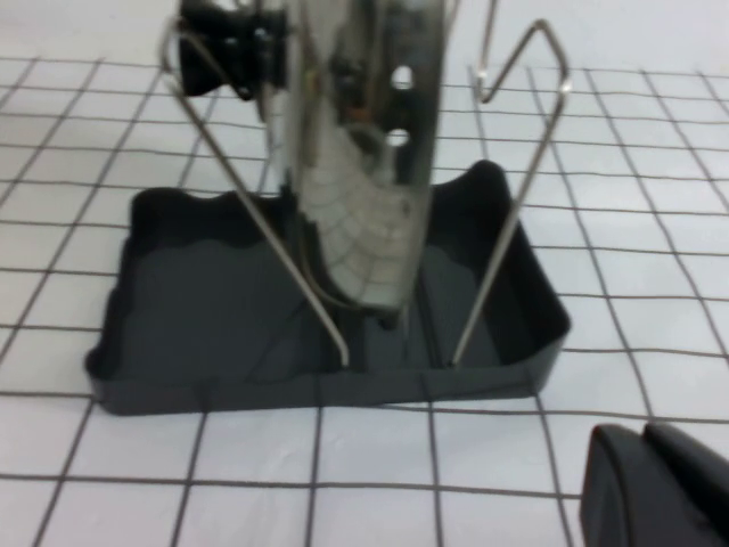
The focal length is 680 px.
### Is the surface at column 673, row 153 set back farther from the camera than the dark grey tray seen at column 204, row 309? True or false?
true

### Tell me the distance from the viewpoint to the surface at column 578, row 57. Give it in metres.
0.579 m

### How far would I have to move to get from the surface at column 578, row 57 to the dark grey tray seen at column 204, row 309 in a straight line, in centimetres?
40.6 cm

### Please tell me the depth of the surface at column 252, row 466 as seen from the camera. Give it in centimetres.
27.9 cm

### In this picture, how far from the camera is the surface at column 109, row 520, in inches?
10.2 in

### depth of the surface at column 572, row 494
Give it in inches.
10.9 in

